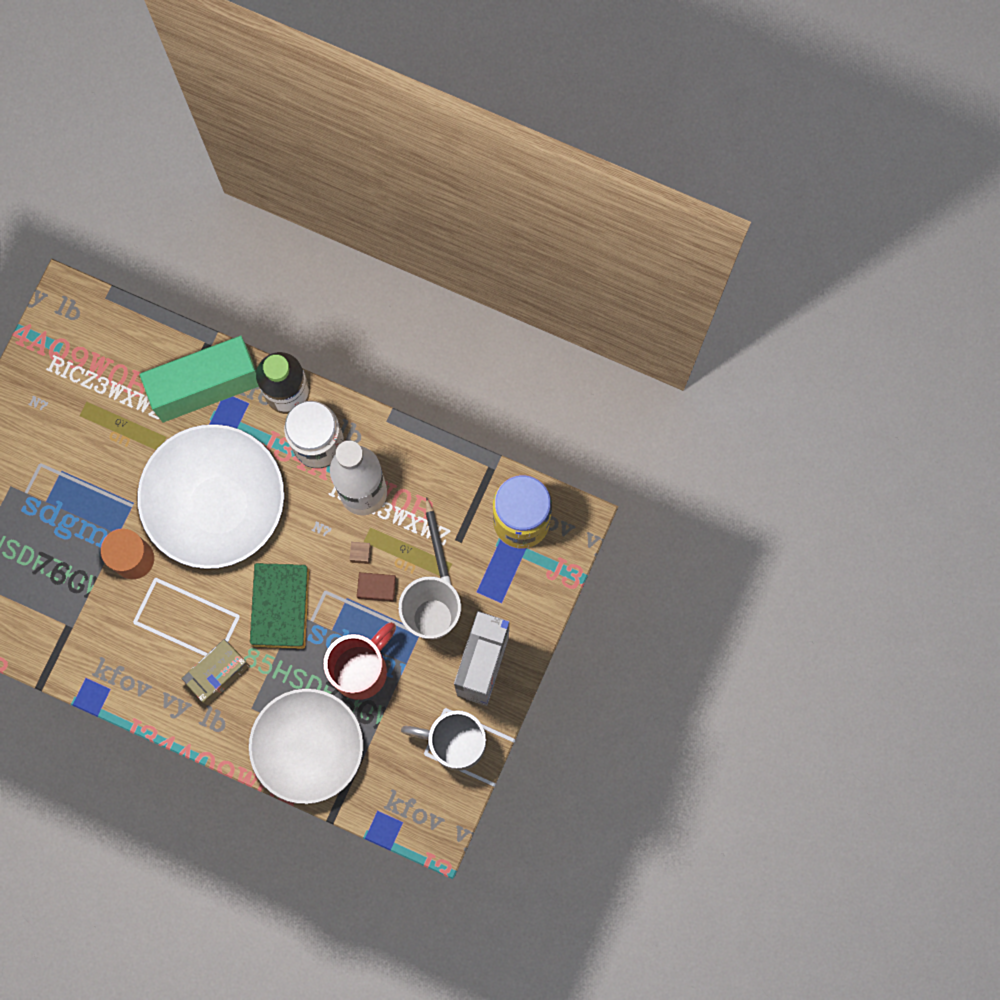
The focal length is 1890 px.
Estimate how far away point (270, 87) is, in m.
2.501
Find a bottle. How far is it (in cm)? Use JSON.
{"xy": [282, 381], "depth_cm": 228.9}
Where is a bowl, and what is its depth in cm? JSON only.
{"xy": [305, 746], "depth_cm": 231.2}
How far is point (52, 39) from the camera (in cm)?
314.0
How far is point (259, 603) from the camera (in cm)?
231.8
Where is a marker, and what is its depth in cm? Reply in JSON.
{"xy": [436, 543], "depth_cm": 235.1}
